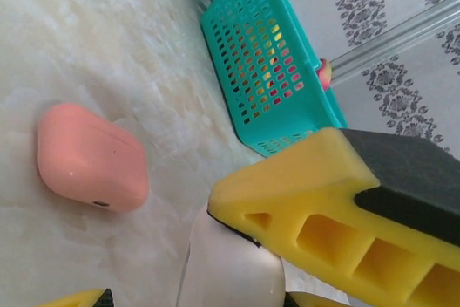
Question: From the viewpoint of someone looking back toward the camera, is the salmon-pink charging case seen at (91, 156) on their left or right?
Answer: Right.

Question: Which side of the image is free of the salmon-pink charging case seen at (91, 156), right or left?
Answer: Right.

